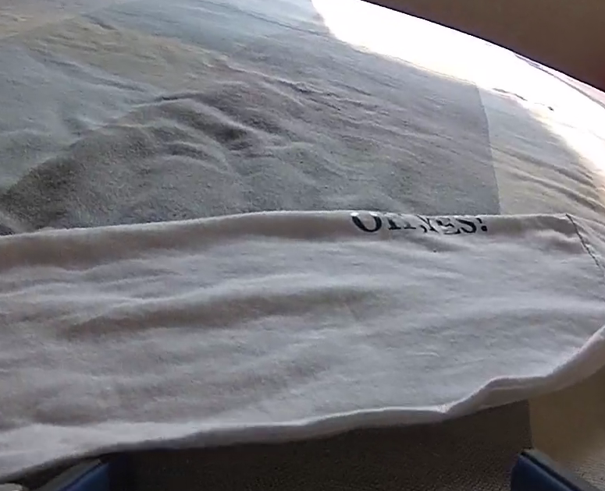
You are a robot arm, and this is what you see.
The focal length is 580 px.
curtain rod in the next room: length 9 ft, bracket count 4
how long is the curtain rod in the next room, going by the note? the note gives the curtain rod's length as 9 ft.
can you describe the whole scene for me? a pale piece of fabric, maybe a sleeve or a folded garment, lies across a soft, wrinkled cover with patches of grey and cream. it has dark lettering along its upper edge, partly folded out of sight. bright light falls on the far side, and two dark gripper tips show at the bottom corners.
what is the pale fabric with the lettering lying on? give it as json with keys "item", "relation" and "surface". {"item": "pale fabric with dark lettering", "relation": "on", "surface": "wrinkled patchwork-coloured cover"}
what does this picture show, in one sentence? it shows a close view of a whitish folded piece of clothing with dark print, laid out on a rumpled soft cover.
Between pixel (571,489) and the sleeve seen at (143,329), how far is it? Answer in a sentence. The 3D distance between the sleeve seen at (143,329) and pixel (571,489) comes to 143 mm.
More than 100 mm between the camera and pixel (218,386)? yes
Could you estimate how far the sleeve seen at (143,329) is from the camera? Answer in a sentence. From the lens, the sleeve seen at (143,329) is about 192 mm away.
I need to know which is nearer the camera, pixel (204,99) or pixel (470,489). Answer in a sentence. From the camera's viewpoint, the closer of pixel (204,99) and pixel (470,489) is pixel (470,489).
